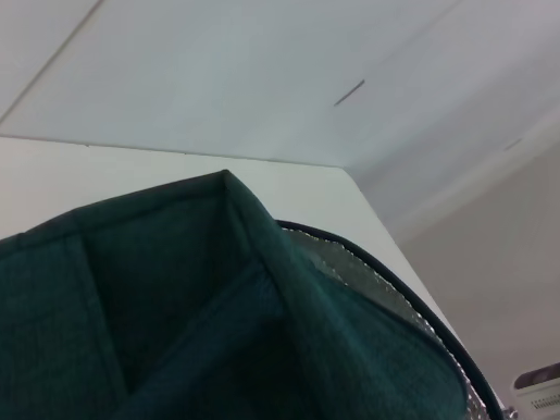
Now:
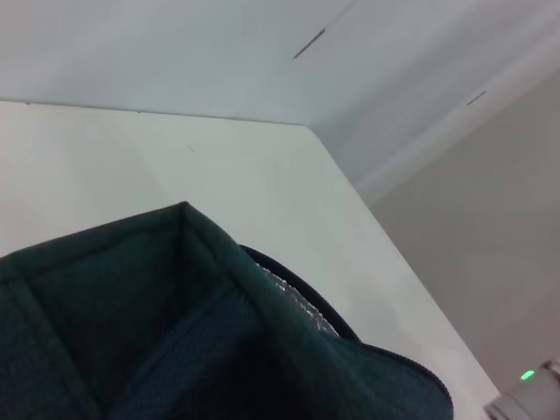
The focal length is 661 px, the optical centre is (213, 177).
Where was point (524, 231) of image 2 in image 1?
[556, 278]
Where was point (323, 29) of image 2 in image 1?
[362, 80]
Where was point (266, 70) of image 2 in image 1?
[306, 116]
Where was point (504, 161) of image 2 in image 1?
[537, 207]
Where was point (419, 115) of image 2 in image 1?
[452, 160]
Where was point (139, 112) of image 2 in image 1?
[185, 153]
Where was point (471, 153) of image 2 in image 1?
[504, 198]
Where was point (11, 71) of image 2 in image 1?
[75, 116]
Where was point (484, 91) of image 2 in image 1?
[518, 139]
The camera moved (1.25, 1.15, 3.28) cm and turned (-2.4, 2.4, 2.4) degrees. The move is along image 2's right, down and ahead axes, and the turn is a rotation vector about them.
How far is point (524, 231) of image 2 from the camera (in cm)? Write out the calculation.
In image 1: (556, 278)
Lens distortion: small
Without the rotation = (556, 278) rotated by (2.4, -2.4, -2.4) degrees = (523, 235)
Parallax in y = 235 − 231 = 4 px, too small to triangulate
Depth by eye ≈ 139.5 cm
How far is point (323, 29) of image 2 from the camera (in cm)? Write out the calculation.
In image 1: (362, 80)
Lens distortion: small
Without the rotation = (362, 80) rotated by (2.4, -2.4, -2.4) degrees = (329, 47)
Parallax in y = 47 − 29 = 18 px
Pixels from centre = 47 − 177 = -130 px
Depth = (focal length × move down − pixels from centre × move ahead) / parallax = (661 × 1.15 − (-130) × 3.28) / 18 = (760.15 − (-426.4)) / 18 = 1186.55 / 18 = 65.9 cm
